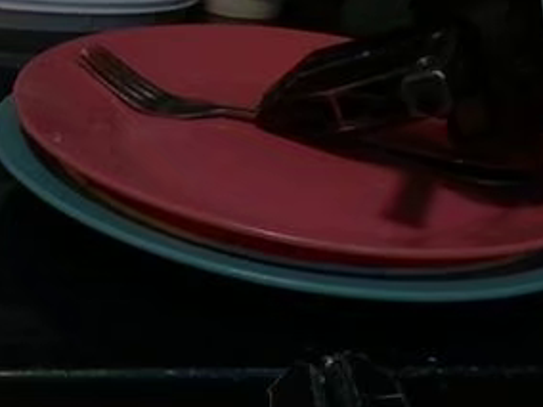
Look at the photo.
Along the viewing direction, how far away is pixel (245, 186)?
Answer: 0.259 m.
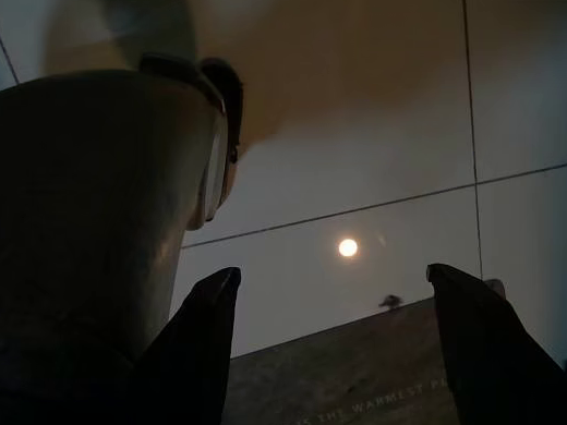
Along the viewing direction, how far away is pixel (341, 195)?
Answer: 0.618 m.
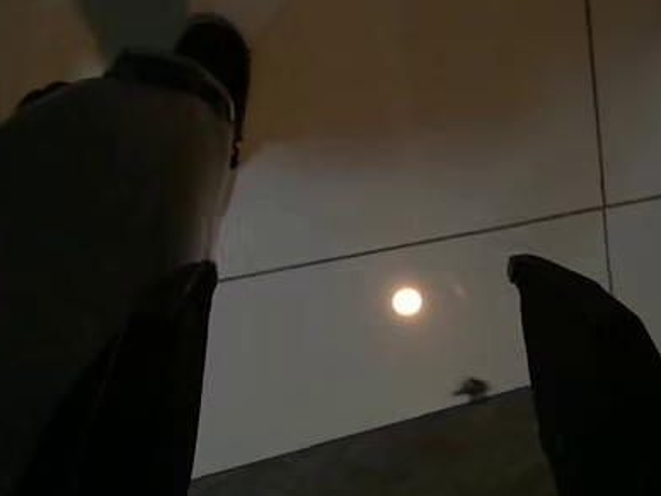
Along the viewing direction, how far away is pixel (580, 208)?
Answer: 0.648 m.
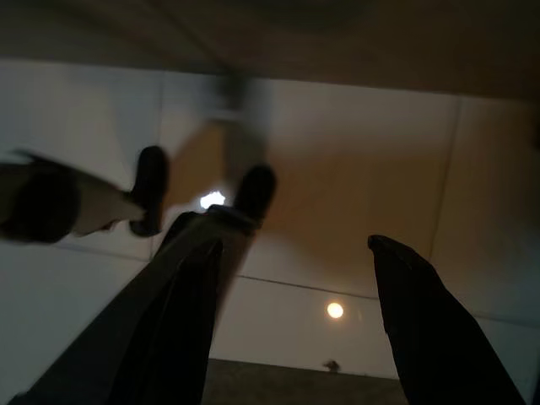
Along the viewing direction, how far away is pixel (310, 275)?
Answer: 0.681 m.
